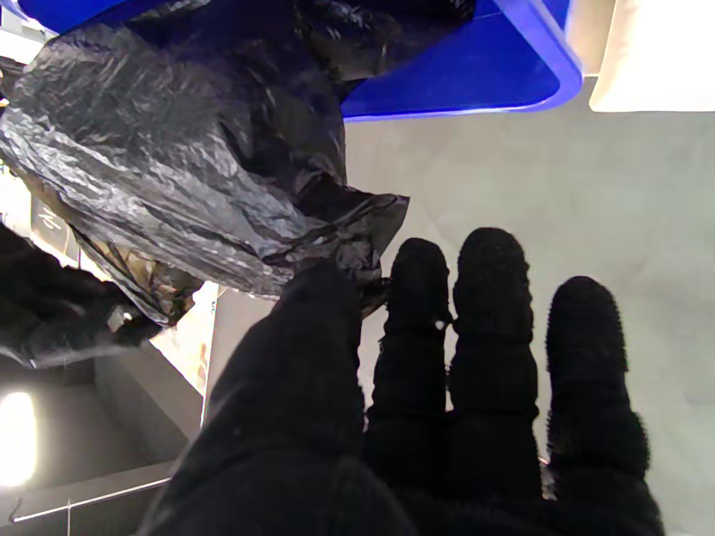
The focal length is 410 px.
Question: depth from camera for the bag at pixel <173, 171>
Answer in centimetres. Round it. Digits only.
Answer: 12

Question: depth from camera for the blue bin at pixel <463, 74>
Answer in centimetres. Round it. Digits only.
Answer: 23

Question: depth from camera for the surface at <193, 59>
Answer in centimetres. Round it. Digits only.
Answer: 12

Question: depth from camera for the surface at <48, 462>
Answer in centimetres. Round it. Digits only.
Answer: 347

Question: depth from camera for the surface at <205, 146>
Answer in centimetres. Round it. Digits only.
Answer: 12

